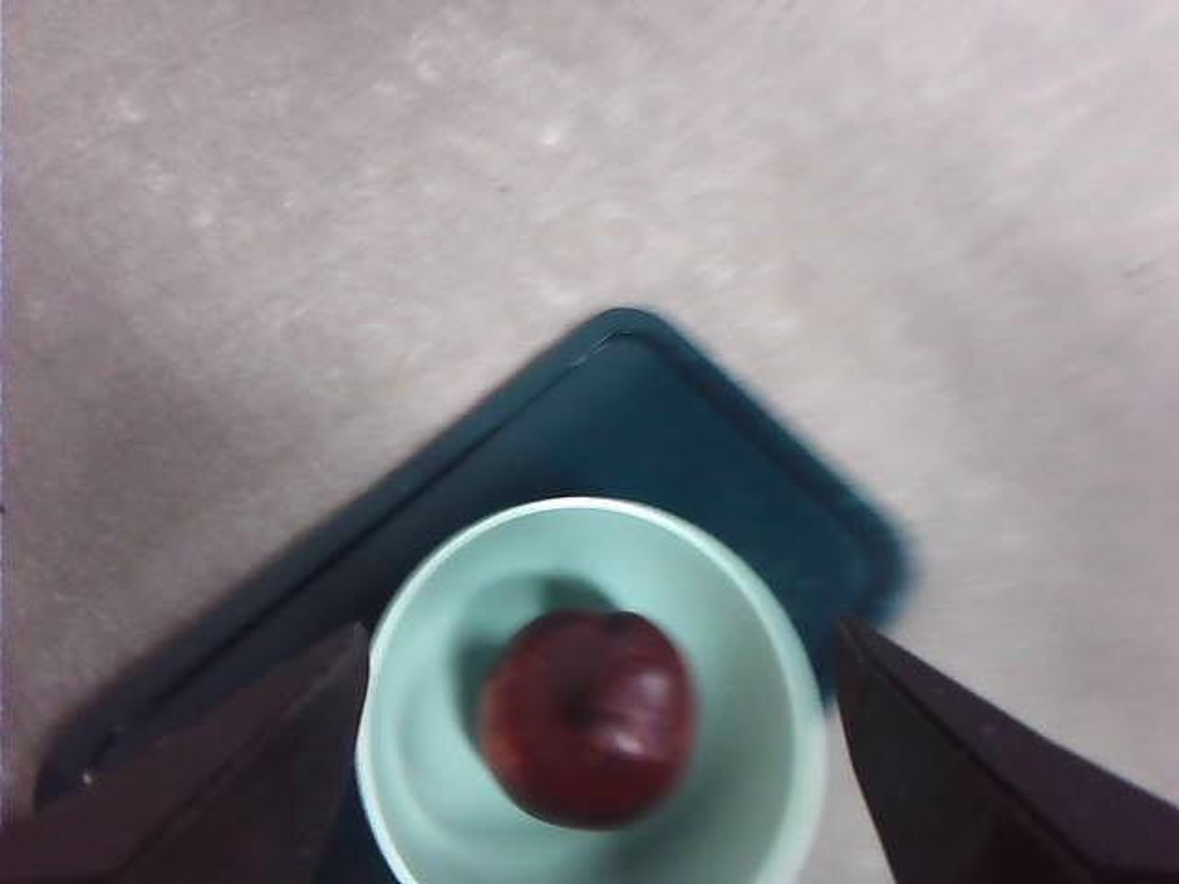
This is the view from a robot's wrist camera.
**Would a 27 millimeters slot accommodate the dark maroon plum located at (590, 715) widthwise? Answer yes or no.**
No

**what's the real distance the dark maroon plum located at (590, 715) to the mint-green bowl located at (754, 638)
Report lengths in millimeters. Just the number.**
57

